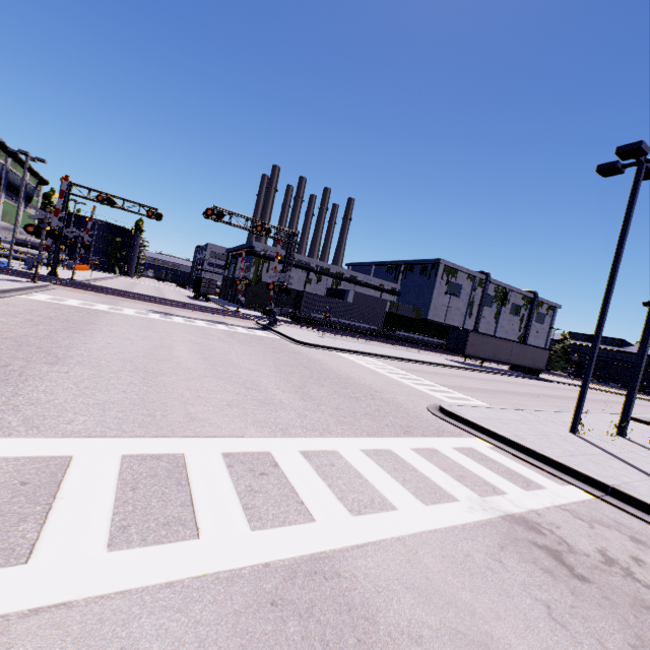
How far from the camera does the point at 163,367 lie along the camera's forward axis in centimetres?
953

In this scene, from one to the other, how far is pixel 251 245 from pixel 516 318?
2288 inches

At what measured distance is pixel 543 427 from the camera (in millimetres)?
11602

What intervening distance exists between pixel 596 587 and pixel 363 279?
59882mm

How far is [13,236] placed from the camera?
1102 inches

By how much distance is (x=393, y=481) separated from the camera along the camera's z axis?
18.5 feet

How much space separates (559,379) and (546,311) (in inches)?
1463

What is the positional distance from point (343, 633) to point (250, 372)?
8990mm

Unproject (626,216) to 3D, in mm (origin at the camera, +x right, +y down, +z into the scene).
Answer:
(10474, -3762, 11305)

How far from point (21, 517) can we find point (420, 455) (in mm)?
6489

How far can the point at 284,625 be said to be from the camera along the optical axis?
2.72m

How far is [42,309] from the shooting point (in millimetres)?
14414

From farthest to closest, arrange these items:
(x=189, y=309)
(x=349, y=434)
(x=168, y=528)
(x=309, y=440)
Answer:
(x=189, y=309), (x=349, y=434), (x=309, y=440), (x=168, y=528)

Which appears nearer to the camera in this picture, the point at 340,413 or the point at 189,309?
the point at 340,413

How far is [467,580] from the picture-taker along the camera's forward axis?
369 centimetres

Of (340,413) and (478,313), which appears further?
(478,313)

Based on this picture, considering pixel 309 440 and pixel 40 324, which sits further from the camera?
pixel 40 324

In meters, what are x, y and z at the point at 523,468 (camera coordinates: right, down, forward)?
(4.70, 3.40, 7.70)

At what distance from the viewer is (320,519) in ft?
13.8

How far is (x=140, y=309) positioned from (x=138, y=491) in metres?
21.4

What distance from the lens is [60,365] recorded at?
25.6ft

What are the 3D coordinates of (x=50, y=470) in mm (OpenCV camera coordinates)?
(-3370, 1788, 3986)

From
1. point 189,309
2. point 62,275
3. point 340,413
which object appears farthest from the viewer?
point 62,275
